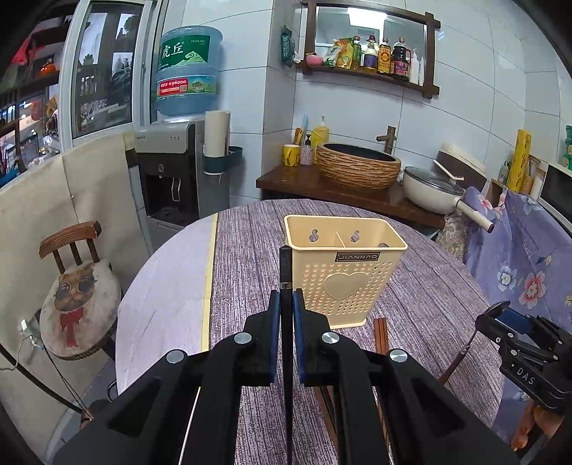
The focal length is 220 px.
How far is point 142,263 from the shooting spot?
0.918 m

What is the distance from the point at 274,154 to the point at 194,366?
1.031 meters

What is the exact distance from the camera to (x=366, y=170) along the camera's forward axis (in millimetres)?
748

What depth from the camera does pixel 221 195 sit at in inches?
37.36

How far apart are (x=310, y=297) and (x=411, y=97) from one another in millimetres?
1191

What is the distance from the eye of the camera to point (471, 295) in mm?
364

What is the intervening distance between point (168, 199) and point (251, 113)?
1.632ft

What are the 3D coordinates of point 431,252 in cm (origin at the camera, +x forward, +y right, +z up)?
(50.4, 39.5, -3.3)

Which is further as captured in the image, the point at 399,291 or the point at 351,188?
the point at 351,188

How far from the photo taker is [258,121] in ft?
2.620

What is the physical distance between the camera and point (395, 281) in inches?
15.81

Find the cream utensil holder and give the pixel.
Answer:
(345, 272)

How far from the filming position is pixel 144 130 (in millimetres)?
640

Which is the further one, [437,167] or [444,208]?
[437,167]

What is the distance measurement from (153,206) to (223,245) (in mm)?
632

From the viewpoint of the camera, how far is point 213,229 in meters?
0.514

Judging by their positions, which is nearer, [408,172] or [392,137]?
[408,172]

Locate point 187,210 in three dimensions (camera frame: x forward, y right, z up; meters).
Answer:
(0.803, -0.395, 0.116)

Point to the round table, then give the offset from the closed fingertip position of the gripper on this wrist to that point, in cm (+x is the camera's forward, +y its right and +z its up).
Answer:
[250, 243], offset (34.8, -7.9, 2.7)

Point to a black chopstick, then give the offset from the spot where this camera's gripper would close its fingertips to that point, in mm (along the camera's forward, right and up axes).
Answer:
[286,283], offset (-18, 0, 13)
